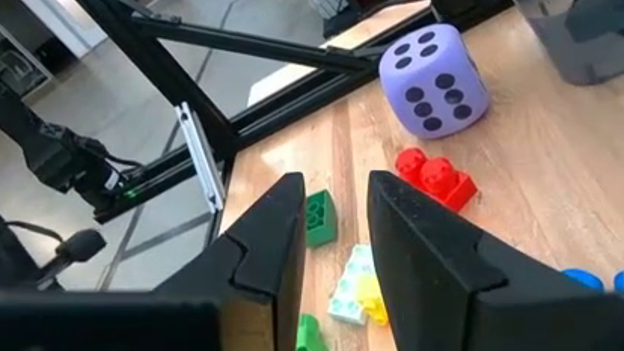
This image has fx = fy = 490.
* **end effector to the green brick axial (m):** 0.29
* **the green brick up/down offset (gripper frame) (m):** down by 0.20
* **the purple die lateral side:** right
